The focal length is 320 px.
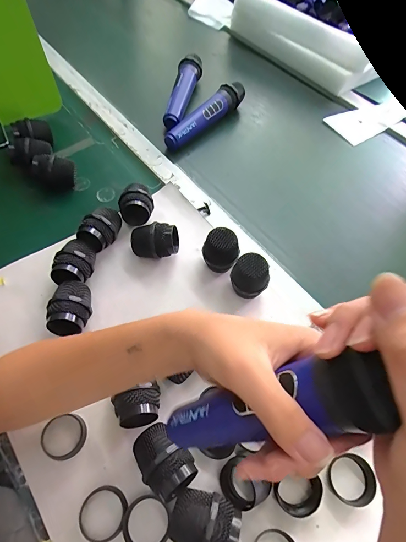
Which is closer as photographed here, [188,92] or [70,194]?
[70,194]

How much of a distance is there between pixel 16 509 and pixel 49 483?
12.7cm

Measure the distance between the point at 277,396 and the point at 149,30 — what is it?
1.191 meters

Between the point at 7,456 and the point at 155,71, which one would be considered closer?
the point at 7,456

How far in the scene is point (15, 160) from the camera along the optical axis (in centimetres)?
51.1

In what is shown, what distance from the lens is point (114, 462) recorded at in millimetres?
327

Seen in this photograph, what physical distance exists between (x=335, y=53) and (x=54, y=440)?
824 millimetres

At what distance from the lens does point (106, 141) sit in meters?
0.577

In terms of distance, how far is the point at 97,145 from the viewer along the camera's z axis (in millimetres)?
577

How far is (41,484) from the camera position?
1.042 ft

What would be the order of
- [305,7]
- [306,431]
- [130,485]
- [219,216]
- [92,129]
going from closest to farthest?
[306,431] → [130,485] → [219,216] → [92,129] → [305,7]

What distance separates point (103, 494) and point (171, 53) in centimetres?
122.7

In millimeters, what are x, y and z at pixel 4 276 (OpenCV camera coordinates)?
(-265, 8, 428)

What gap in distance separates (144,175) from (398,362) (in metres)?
0.500

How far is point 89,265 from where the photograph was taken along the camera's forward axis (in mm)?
411

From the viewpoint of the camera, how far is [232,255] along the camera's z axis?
41.3 cm

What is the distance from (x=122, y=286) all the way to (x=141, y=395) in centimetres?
15.8

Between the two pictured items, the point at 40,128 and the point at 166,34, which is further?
the point at 166,34

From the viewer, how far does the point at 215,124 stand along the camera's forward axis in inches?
24.99

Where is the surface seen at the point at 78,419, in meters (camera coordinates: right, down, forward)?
(-0.134, 0.160, 0.345)

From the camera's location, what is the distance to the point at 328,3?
69.0cm

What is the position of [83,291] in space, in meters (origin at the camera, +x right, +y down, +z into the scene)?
(-0.147, 0.025, 0.393)

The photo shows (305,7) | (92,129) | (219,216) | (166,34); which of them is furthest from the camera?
(166,34)
